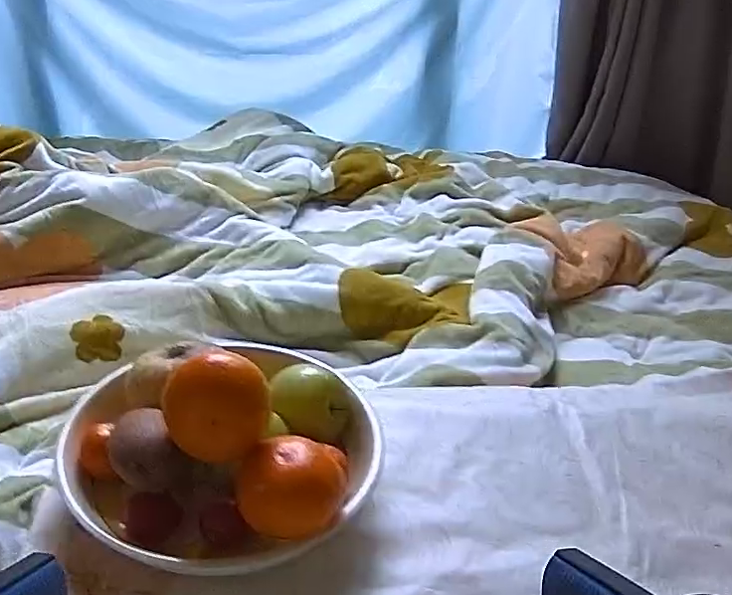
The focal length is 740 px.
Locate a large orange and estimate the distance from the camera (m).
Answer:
(213, 404), 0.362 m

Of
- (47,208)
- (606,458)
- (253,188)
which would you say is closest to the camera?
(606,458)

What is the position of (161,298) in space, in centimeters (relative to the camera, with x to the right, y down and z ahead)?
(-24.5, -0.1, 87.3)

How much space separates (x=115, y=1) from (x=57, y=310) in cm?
93.6

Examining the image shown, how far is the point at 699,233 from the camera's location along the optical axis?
1.22m

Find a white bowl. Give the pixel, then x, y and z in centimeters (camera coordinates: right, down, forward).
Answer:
(364, 460), at (0.0, 9.4, 42.2)

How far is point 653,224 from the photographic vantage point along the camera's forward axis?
46.30 inches

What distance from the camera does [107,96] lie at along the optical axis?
1.57 m

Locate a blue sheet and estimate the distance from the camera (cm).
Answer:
[265,2], 150.6 cm

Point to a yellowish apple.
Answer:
(154, 368)

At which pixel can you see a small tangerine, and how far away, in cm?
(98,448), 40.9 cm

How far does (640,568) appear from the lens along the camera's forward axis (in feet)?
1.29

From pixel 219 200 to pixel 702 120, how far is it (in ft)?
3.56

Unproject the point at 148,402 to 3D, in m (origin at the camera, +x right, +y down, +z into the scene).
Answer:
(-0.127, 0.060, 0.420)

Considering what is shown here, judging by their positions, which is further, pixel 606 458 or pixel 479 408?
pixel 479 408

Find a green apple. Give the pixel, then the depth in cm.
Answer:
[309, 404], 43.8 cm

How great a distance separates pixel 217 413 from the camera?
36.1 cm

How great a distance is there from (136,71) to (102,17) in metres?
0.15

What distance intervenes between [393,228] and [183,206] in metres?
0.33

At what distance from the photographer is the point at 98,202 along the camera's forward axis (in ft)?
3.17

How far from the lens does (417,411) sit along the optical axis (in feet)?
1.68

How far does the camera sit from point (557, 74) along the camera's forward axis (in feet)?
5.04

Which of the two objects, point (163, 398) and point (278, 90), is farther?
point (278, 90)
